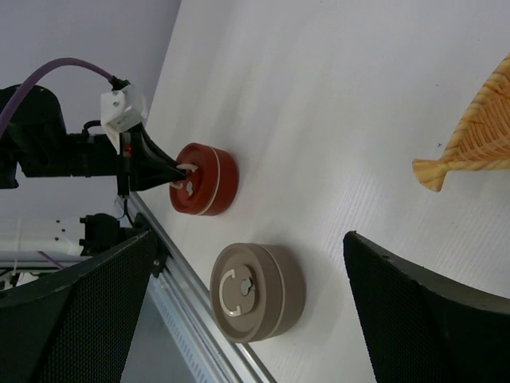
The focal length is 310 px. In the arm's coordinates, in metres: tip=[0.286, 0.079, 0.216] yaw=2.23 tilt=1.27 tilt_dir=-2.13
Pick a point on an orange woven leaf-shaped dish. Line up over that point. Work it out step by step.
Orange woven leaf-shaped dish: at (479, 145)
Where the gripper would land: (415, 252)
Error right in the picture ≈ 0.067 m
Error up in the picture ≈ 0.076 m
Picture right, in the arm's axes = (cos(yaw), sin(yaw)) = (cos(2.23), sin(2.23)) = (-0.612, 0.790)
Picture up, in the arm's axes = (-sin(yaw), cos(yaw)) = (-0.790, -0.612)
Move = error right * picture right + error up * picture up = 0.067 * (-0.612, 0.790) + 0.076 * (-0.790, -0.612) = (-0.101, 0.006) m
New position = tip + move = (0.286, 0.079) + (-0.101, 0.006) = (0.185, 0.085) m
Length of the move = sqrt((-0.101)^2 + 0.006^2) = 0.101 m
Already lined up (within 0.02 m)? 0.101 >= 0.02, so no
